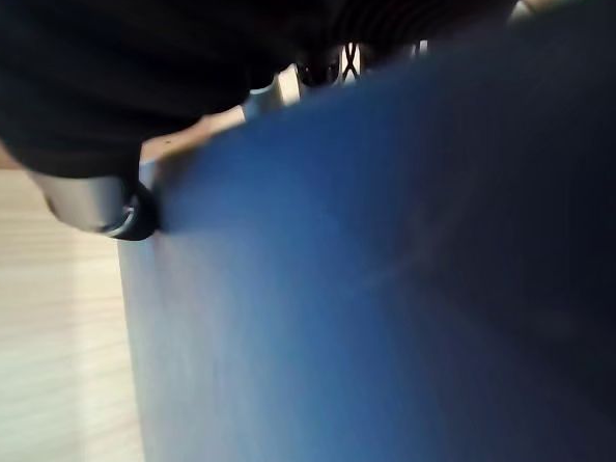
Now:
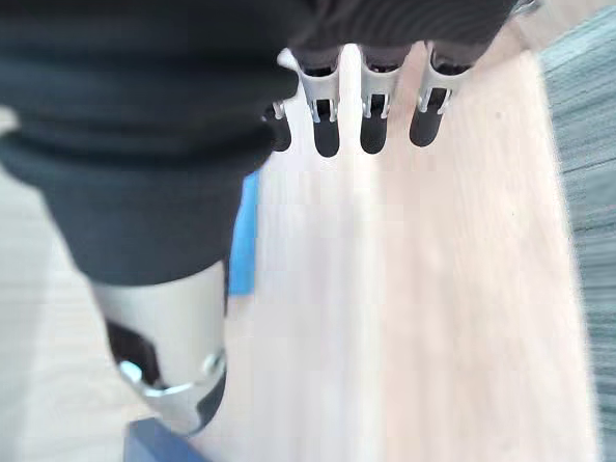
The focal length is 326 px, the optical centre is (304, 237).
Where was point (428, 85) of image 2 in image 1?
moved
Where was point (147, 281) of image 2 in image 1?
moved
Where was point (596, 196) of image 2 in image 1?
out of view
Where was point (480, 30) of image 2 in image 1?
on the gripper
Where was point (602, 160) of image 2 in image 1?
out of view
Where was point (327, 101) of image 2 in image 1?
moved
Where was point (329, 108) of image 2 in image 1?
moved
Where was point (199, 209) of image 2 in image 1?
on the gripper
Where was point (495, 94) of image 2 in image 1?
out of view
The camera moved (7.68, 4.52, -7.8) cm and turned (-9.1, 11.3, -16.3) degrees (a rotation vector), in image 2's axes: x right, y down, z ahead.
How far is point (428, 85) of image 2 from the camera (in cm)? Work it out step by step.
Match in image 1: it moved, so can't triangulate
Estimated depth ~ 12.9 cm
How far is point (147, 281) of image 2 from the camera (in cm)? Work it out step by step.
Match in image 1: it moved, so can't triangulate
Estimated depth ~ 6.7 cm
